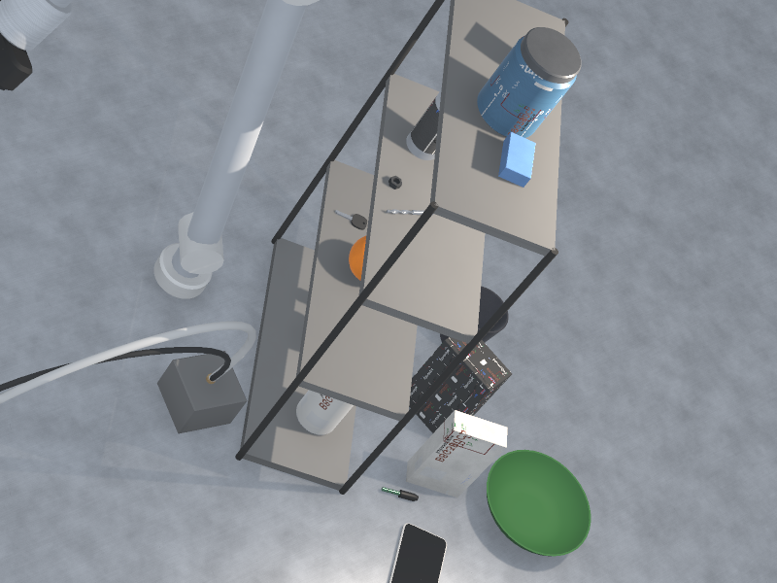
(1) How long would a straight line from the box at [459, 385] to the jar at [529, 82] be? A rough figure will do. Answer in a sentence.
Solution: A string stretched from the box at [459, 385] to the jar at [529, 82] would measure 2 ft.
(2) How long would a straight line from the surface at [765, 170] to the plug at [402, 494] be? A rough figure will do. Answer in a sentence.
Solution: A string stretched from the surface at [765, 170] to the plug at [402, 494] would measure 4 ft.
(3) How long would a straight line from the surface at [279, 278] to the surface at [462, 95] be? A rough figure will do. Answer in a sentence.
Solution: A string stretched from the surface at [279, 278] to the surface at [462, 95] would measure 2 ft.
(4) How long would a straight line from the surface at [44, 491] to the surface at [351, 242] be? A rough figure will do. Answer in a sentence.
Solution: A string stretched from the surface at [44, 491] to the surface at [351, 242] would measure 2 ft.
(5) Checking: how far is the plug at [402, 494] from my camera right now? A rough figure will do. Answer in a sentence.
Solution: The range from the camera to the plug at [402, 494] is 10 ft.
